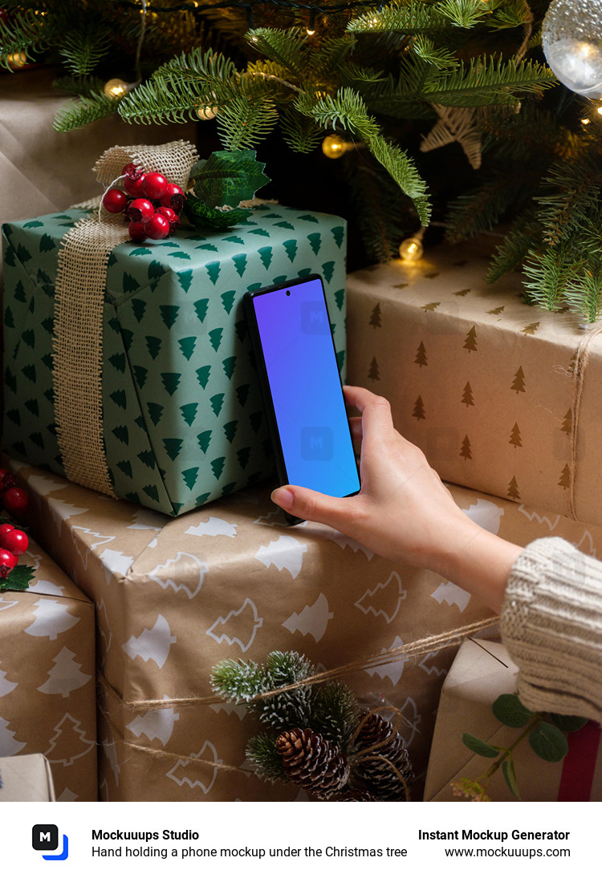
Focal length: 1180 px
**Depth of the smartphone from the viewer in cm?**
approximately 81.0 centimetres

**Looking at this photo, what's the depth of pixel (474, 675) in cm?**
approximately 80.5 centimetres

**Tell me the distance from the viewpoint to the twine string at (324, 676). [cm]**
approximately 79.9 centimetres

